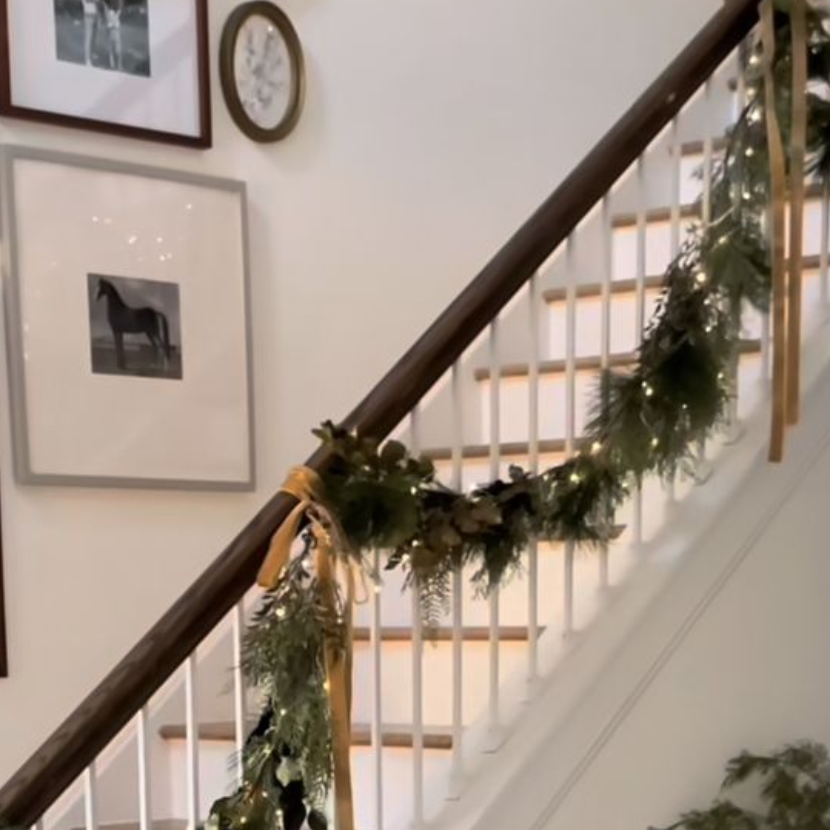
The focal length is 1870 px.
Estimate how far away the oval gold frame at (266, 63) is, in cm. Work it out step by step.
Edges: (261, 0), (261, 144)
Physical size ≈ 33.6 cm
Size in the image = 144 - 0 = 144 px
Depth = focal length · physical size / size in the image = 1870 · 33.6 / 144 = 436.3 cm
